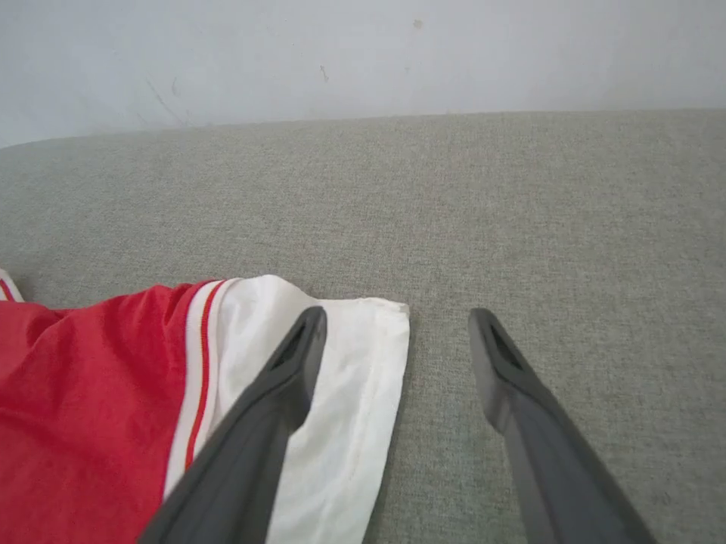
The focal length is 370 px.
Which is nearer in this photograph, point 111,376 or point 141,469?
point 141,469

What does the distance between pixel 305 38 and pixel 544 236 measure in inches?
15.19

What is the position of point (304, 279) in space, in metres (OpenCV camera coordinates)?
(-0.035, 0.004, 0.231)

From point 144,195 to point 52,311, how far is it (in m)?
0.135

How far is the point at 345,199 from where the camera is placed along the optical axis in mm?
276

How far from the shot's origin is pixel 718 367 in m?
0.155

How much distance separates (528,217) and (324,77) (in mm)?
363

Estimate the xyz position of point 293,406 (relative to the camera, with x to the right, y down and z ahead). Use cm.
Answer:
(-1.5, 3.0, 8.5)

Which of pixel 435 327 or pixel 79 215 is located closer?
pixel 435 327

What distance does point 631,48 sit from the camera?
1.202ft

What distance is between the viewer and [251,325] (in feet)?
0.637

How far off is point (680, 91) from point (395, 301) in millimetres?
447

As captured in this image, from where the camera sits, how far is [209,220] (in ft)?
0.941

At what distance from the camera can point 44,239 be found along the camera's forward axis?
0.312 meters

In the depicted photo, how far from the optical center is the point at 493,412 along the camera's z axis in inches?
3.27

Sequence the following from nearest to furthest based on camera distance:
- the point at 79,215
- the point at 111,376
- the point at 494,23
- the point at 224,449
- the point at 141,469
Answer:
1. the point at 224,449
2. the point at 141,469
3. the point at 111,376
4. the point at 79,215
5. the point at 494,23

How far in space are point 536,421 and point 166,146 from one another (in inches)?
17.07

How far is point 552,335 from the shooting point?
0.180 m

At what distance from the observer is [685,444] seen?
141 millimetres

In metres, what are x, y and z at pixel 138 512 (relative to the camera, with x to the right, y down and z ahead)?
(-0.089, 0.096, 0.153)

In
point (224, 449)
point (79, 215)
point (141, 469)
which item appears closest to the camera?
point (224, 449)

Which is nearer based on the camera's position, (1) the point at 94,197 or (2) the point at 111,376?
(2) the point at 111,376

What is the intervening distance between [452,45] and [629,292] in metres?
0.352
